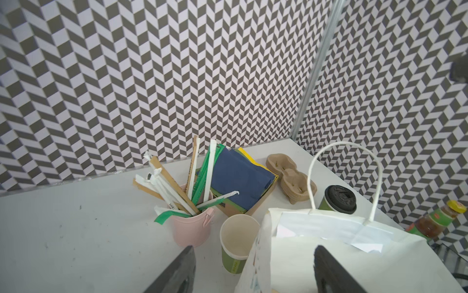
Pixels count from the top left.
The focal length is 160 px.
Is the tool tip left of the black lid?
Yes
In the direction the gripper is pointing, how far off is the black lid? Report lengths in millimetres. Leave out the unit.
290
